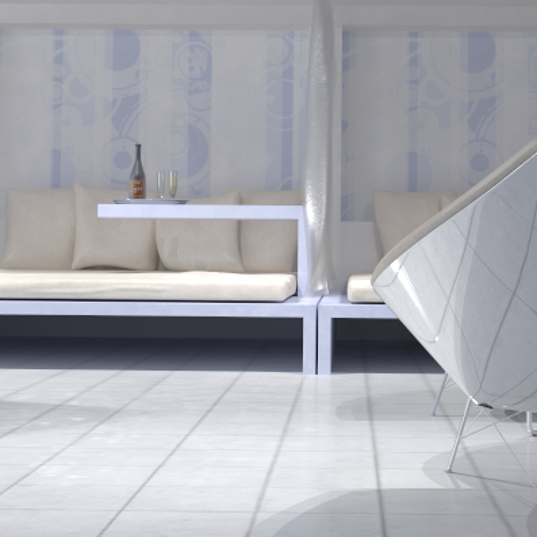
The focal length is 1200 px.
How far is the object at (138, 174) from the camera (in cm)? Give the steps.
Opposite edges: (137, 143), (137, 198)
True span: about 28.5 cm
Apparent span = 198 - 143 = 55 px
Distance = focal length * true span / apparent span = 1200 * 28.5 / 55 = 621.8 cm
